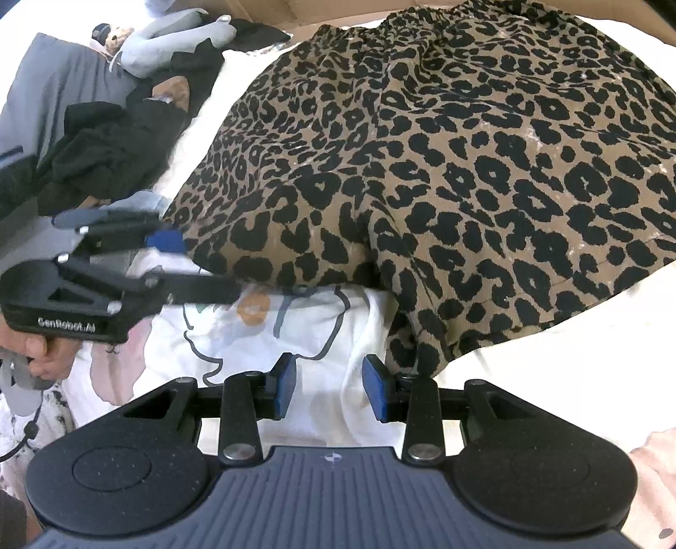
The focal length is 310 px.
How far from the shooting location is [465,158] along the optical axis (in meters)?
0.179

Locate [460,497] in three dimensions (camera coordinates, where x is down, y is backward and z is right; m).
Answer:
(0.032, -0.038, 0.019)

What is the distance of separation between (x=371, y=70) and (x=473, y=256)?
0.207m

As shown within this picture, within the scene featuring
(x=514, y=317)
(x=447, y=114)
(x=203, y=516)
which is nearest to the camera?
(x=203, y=516)

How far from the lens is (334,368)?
0.181 metres

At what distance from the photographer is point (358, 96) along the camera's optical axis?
23.7 centimetres

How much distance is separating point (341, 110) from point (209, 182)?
16.1cm

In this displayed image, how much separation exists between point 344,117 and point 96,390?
17.50 inches

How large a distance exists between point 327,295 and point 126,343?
277mm

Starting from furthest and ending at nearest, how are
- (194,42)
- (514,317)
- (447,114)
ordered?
(194,42), (447,114), (514,317)

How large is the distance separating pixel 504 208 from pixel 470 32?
219 millimetres

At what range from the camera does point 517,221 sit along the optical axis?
0.514 ft

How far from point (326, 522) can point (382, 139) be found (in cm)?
22.5

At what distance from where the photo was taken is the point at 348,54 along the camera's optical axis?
0.264 meters

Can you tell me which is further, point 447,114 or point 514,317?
point 447,114

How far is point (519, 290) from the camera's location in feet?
0.477

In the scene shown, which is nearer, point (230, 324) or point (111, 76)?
point (230, 324)

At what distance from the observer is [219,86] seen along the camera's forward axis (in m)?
0.397

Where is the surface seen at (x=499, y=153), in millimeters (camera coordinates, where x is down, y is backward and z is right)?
(-84, -168, 102)

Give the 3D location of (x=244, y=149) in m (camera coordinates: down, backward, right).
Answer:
(-0.143, -0.298, -0.098)

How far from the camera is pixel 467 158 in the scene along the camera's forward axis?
0.179 m

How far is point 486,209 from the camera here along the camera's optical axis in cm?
16.7

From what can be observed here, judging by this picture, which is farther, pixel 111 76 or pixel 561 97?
pixel 111 76
